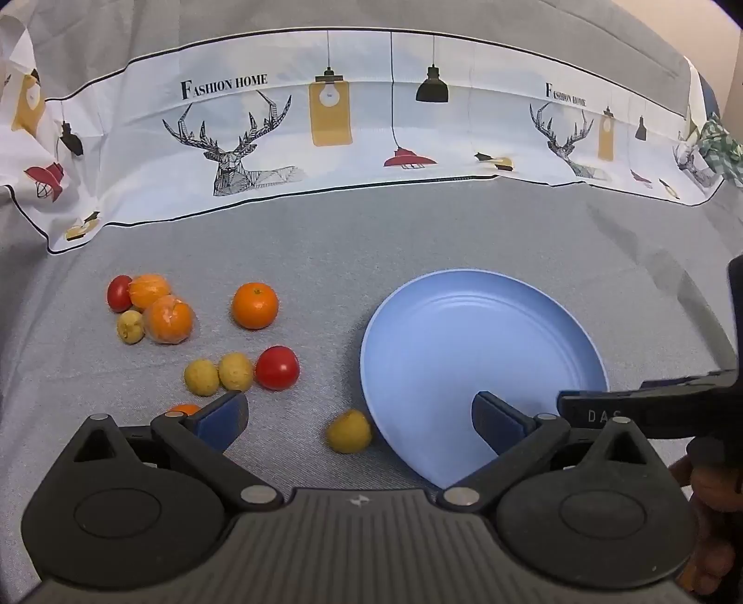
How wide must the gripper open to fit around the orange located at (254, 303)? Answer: 4 cm
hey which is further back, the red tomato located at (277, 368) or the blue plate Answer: the blue plate
